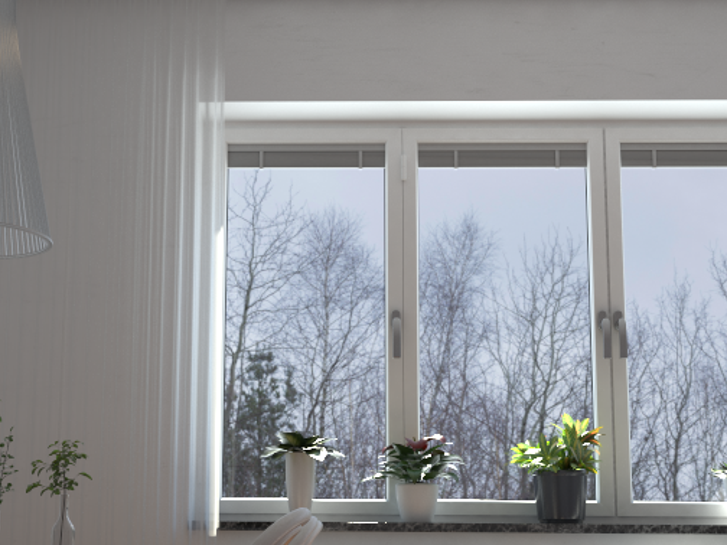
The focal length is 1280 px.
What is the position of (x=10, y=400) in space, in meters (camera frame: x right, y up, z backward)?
(-1.22, -0.44, -4.35)

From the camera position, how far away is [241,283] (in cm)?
479

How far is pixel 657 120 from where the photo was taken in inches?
194

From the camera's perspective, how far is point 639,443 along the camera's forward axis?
185 inches

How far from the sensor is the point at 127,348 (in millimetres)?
4405

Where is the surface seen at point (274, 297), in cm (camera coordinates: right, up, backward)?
(-33, -10, -478)

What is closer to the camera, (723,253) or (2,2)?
(2,2)

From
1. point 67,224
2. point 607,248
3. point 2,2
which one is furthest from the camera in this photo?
point 607,248

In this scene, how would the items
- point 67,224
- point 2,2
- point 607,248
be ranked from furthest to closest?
point 607,248 → point 67,224 → point 2,2

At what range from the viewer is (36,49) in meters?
4.60

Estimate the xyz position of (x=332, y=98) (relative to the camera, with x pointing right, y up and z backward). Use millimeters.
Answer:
(-115, 630, -4675)

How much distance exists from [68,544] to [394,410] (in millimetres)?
2355

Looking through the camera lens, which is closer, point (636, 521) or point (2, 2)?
point (2, 2)

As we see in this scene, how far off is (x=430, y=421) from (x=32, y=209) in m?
2.78

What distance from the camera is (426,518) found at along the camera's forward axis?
4.41 meters

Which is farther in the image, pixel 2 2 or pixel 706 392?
pixel 706 392

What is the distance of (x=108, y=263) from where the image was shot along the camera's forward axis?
175 inches

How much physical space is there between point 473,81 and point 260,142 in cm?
83

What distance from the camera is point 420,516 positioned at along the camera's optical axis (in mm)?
4403

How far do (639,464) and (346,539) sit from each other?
1128 mm

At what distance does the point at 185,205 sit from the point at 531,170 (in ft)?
4.38

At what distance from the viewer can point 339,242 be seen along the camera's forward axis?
190 inches

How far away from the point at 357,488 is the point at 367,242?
36.1 inches
